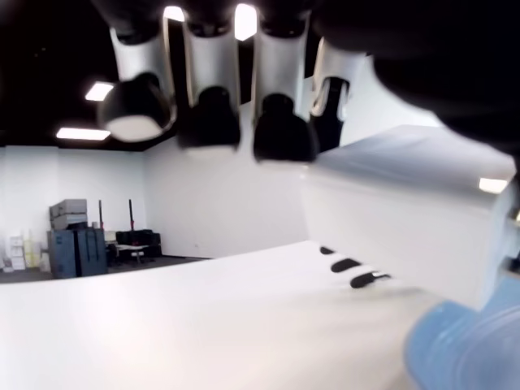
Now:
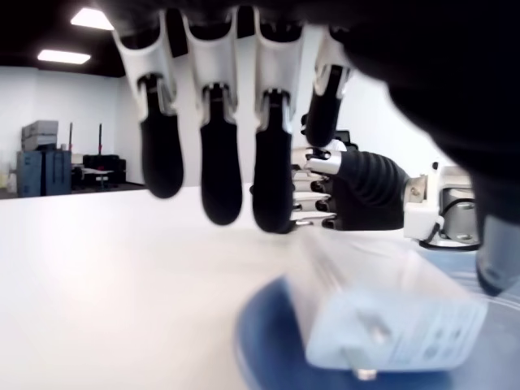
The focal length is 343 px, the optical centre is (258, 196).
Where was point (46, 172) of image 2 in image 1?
[80, 250]
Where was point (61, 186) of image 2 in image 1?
[96, 263]
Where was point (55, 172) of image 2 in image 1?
[89, 250]
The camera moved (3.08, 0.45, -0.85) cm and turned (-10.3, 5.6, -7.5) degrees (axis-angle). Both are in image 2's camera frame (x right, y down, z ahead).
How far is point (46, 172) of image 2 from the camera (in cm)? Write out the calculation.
In image 1: (80, 250)
Lens distortion: too large to triangulate
Depth by eye ≈ 338.1 cm
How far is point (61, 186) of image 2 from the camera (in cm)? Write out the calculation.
In image 1: (96, 263)
Lens distortion: too large to triangulate
Depth by eye ≈ 356.7 cm
